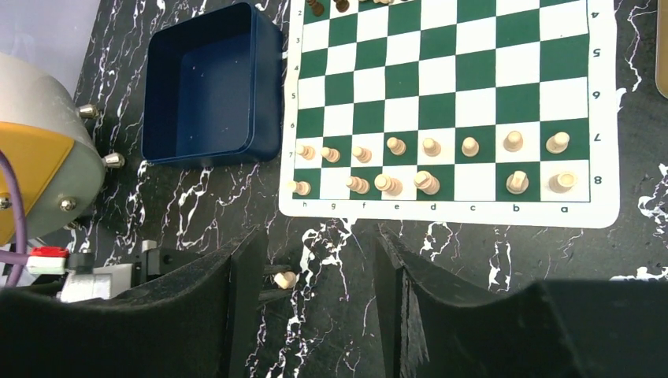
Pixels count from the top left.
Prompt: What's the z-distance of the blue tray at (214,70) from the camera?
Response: 0.488 m.

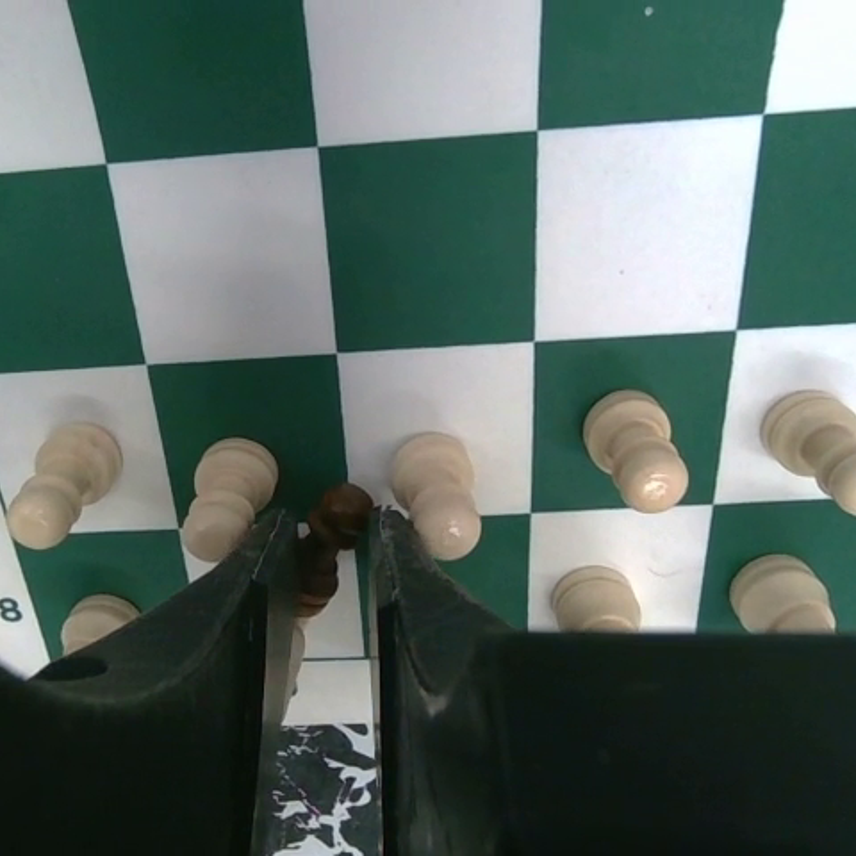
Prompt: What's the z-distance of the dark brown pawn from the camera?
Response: 0.153 m.

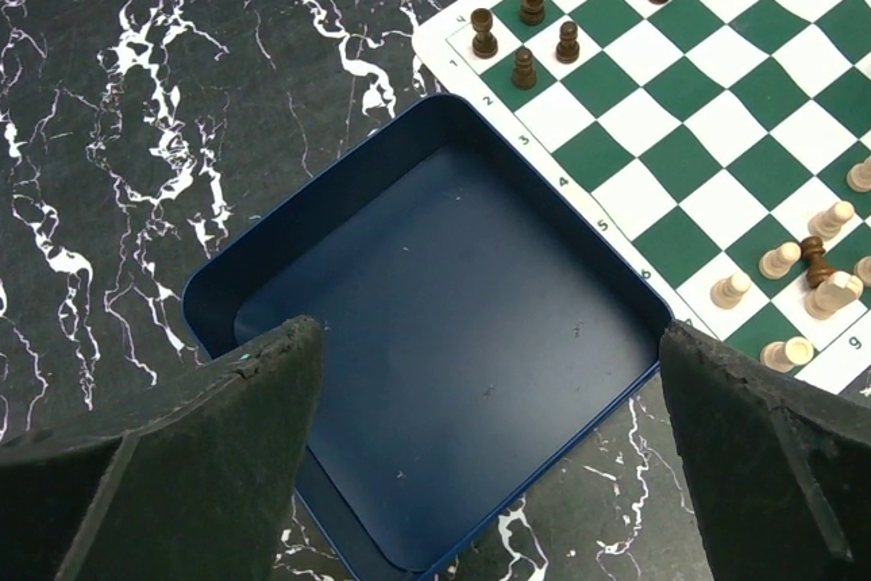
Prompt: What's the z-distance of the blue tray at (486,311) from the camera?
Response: 0.330 m.

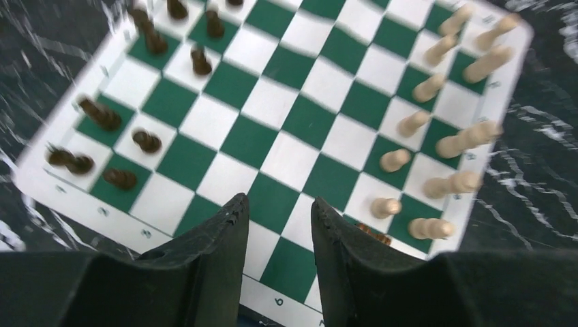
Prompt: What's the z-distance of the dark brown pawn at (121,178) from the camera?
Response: 0.209 m.

